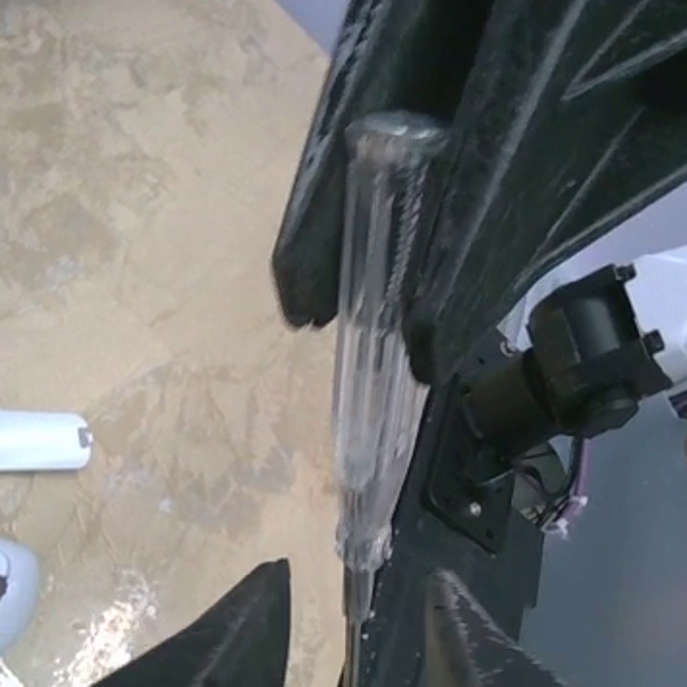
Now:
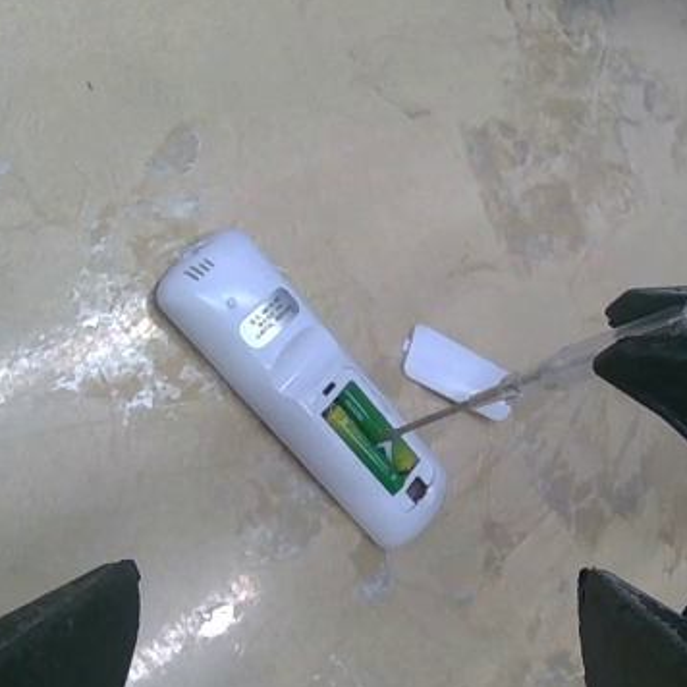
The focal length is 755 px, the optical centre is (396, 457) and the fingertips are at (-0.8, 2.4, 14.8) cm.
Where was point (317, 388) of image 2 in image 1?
out of view
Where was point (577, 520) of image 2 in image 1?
[226, 519]
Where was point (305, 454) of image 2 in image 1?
out of view
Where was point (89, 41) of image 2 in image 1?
out of view
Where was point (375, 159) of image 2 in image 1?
out of view
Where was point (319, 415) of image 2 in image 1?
out of view
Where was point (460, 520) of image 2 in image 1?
[83, 585]
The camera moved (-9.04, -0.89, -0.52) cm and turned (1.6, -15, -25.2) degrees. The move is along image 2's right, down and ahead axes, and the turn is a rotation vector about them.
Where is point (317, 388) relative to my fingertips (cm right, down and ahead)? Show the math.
In image 1: out of view, so can't triangulate
Estimated depth ≈ 28.6 cm
Right of the camera = (x - centre x) · depth / focal length = (317 - 396) · 28.6 / 755 = -3.0 cm
Down from the camera = (y - centre y) · depth / focal length = (388 - 457) · 28.6 / 755 = -2.6 cm
From the fingertips = (right, down, depth) - fingertips = (-3.0, -2.6, 28.6) - (-0.8, 2.4, 14.8) = (-2.2, -5.0, 13.8) cm
Between the fingers? no
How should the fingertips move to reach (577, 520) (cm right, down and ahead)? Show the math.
In image 1: (226, 519)
Lens distortion: small
Corrected for the turn = (226, 519) rotated by (-1.6, 15, 25.2) degrees = (406, 504)
Shift in x = 406 - 577 = -171 px
Pixels from centre = 406 - 396 = 10 px
Depth = (focal length · move right - pixels from centre · move ahead) / shift = (755 · (-9.04) - 10 · (-0.52)) / (-171) = (-6825.2 - (-5.2)) / (-171) = -6820 / (-171) = 39.9 cm
Right of the camera = (x - centre x) · depth / focal length = (577 - 396) · 39.9 / 755 = 9.6 cm
Down from the camera = (y - centre y) · depth / focal length = (520 - 457) · 39.9 / 755 = 3.3 cm
From the fingertips = (right, down, depth) - fingertips = (9.6, 3.3, 39.9) - (-0.8, 2.4, 14.8) = (10.4, 0.9, 25.1) cm
Between the fingers? no
